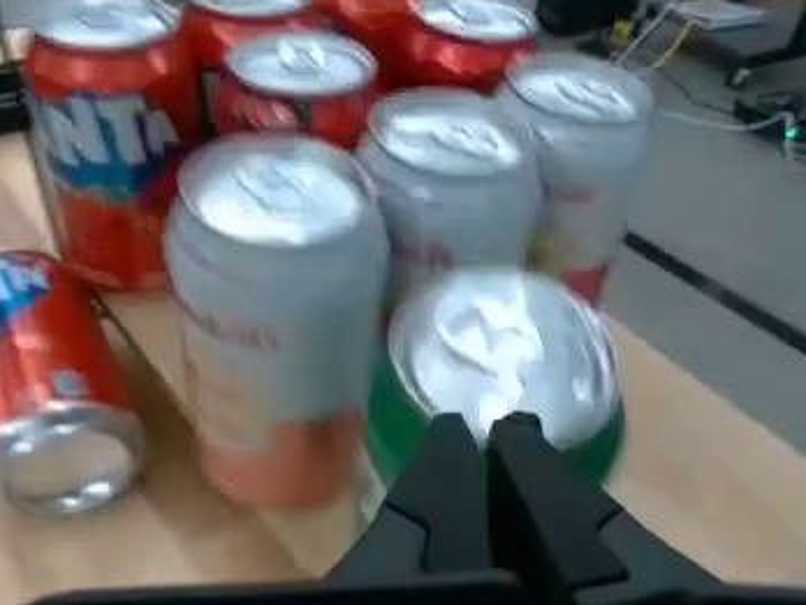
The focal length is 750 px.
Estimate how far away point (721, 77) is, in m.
2.899
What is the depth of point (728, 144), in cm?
248.5
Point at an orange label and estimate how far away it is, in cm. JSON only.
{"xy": [272, 318], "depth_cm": 21.4}
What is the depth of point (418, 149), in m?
0.246
